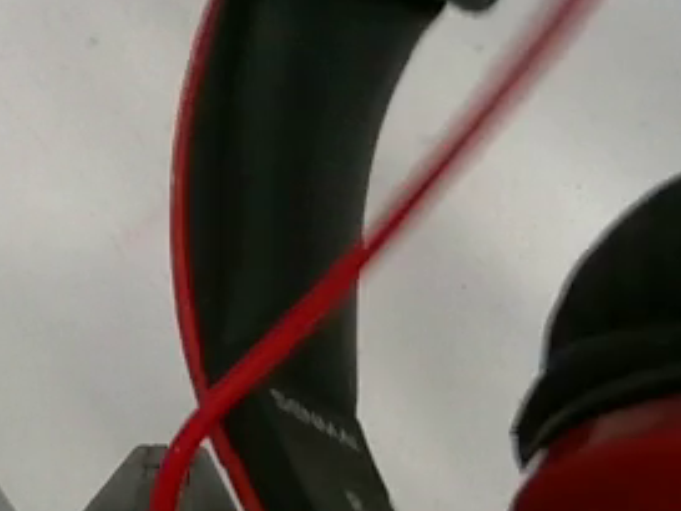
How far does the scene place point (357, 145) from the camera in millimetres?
153

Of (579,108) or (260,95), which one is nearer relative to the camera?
(260,95)

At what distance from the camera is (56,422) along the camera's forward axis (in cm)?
34.2

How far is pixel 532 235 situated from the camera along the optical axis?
0.36 meters

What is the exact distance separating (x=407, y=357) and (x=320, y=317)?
218 millimetres

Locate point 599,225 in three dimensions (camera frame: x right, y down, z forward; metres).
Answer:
(0.091, -0.010, 0.364)

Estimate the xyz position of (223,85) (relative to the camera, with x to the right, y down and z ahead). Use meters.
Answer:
(-0.017, -0.024, 0.143)

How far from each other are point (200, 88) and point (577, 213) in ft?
0.81

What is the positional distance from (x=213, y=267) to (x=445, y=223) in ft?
0.80

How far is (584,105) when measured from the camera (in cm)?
38.4

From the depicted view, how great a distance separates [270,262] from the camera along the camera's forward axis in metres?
0.14

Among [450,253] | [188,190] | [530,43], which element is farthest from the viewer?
[530,43]

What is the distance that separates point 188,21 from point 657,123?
186mm

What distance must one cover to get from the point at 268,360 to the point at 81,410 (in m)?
0.24

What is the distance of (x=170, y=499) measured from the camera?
0.11 m

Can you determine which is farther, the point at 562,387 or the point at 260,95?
the point at 260,95

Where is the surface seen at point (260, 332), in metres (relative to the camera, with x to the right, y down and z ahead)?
(-0.011, 0.010, 0.130)

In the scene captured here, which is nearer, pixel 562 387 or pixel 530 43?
pixel 562 387

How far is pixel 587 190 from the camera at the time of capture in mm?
370

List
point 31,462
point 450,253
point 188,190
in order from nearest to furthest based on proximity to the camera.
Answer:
point 188,190 < point 31,462 < point 450,253

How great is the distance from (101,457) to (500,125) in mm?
192

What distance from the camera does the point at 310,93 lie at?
0.15 meters

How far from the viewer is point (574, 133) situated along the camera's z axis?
380 millimetres
